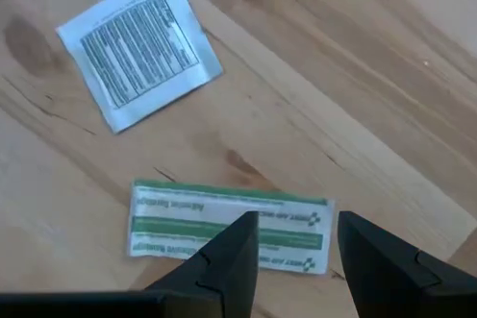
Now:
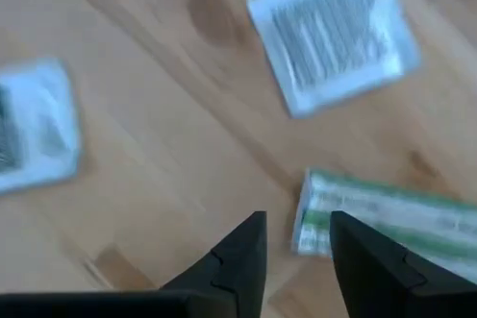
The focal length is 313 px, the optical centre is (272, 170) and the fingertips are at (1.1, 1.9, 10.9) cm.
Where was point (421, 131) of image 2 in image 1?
[234, 131]
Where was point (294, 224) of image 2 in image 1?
[128, 231]
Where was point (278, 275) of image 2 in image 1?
[125, 277]
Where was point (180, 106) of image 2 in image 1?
[13, 134]
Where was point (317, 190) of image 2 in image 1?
[143, 198]
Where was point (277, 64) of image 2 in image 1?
[93, 86]
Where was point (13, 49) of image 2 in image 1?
out of view
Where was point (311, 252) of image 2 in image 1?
[146, 255]
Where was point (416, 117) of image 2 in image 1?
[227, 119]
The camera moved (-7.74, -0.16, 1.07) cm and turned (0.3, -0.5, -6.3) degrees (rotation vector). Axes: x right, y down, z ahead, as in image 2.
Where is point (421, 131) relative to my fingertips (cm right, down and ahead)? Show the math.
Same point in image 1: (234, 131)
Lens distortion: small
Without the rotation = (234, 131) rotated by (-0.3, 0.5, 6.3) degrees = (241, 129)
Shift in x = 241 - 421 = -180 px
Pixels from centre = 241 - 272 = -31 px
Depth = (focal length * move right - pixels from centre * move ahead) / shift = (313 * (-7.74) - (-31) * 1.07) / (-180) = (-2422.62 - (-33.17)) / (-180) = -2389.45 / (-180) = 13.3 cm
Right of the camera = (x - centre x) * depth / focal length = (421 - 272) * 13.3 / 313 = 6.3 cm
Down from the camera = (y - centre y) * depth / focal length = (131 - 170) * 13.3 / 313 = -1.7 cm
From the fingertips = (right, down, depth) - fingertips = (6.3, -1.7, 13.3) - (1.1, 1.9, 10.9) = (5.2, -3.6, 2.4) cm
Would closing now pinch that exact spot? no
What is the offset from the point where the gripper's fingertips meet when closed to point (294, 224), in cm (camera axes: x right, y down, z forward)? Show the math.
Same point in image 1: (128, 231)
Lens distortion: small
Without the rotation = (128, 231) rotated by (-0.3, 0.5, 6.3) degrees = (125, 216)
Shift in x = 125 - 294 = -169 px
Pixels from centre = 125 - 272 = -147 px
Depth = (focal length * move right - pixels from centre * move ahead) / shift = (313 * (-7.74) - (-147) * 1.07) / (-169) = (-2422.62 - (-157.29)) / (-169) = -2265.33 / (-169) = 13.4 cm
Right of the camera = (x - centre x) * depth / focal length = (294 - 272) * 13.4 / 313 = 0.9 cm
Down from the camera = (y - centre y) * depth / focal length = (224 - 170) * 13.4 / 313 = 2.3 cm
From the fingertips = (right, down, depth) - fingertips = (0.9, 2.3, 13.4) - (1.1, 1.9, 10.9) = (-0.2, 0.4, 2.5) cm
Would closing now pinch that exact spot? no
